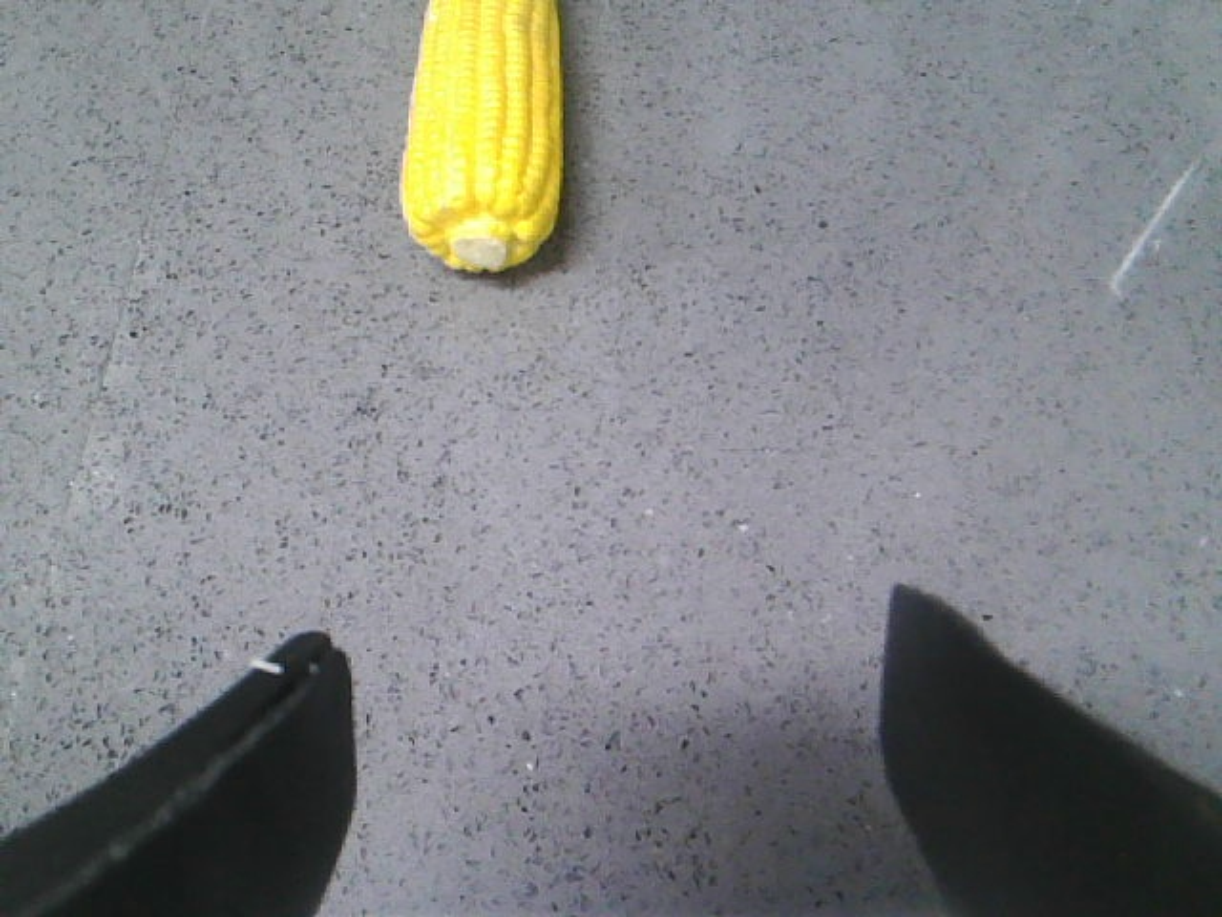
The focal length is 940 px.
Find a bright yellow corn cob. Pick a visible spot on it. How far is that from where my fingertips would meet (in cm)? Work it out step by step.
Where the fingertips would meet: at (629, 694), depth ~ 11.7 cm
Bright yellow corn cob: at (485, 148), depth ~ 29.2 cm
Forward = object depth - fingertip depth = 29.2 - 11.7 = 17.5 cm
Right of the fingertips ~ -4.0 cm
Down from the fingertips ~ -12.1 cm
Straight-line distance = sqrt(forward**2 + right**2 + down**2) = sqrt(17.5**2 + (-4.0)**2 + (-12.1)**2) = 21.6 cm
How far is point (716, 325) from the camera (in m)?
0.313
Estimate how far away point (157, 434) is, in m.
0.292
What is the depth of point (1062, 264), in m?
0.326
